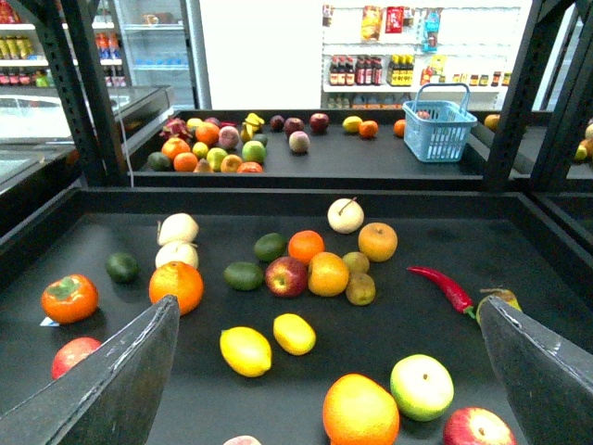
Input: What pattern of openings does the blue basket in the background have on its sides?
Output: A grid of small holes
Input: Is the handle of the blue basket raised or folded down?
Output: The basket's handle is raised.
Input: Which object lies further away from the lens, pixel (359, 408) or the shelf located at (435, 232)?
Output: The shelf located at (435, 232).
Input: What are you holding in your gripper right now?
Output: Nothing is held in the gripper.
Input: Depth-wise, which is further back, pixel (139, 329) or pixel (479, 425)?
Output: Pixel (479, 425).
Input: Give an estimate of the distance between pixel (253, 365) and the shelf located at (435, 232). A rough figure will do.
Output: 58 cm.
